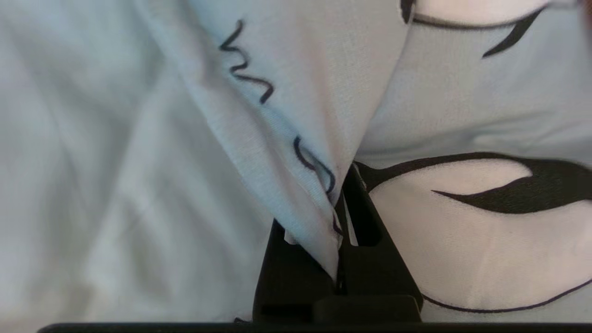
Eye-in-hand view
additional distance pixel (147, 296) beyond pixel (20, 228): 2.2cm
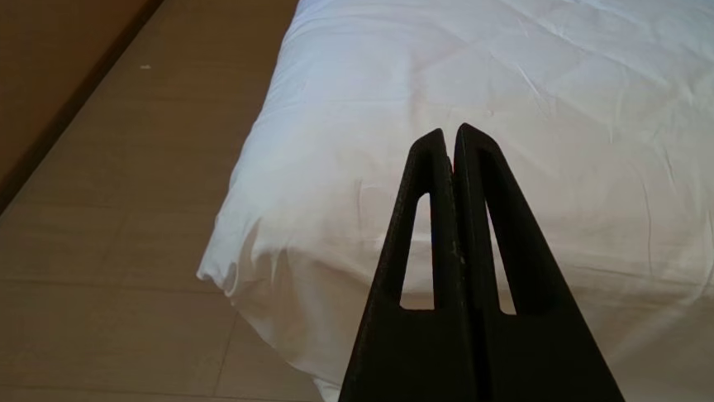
additional distance pixel (583, 67) beyond pixel (693, 212): 13.3cm
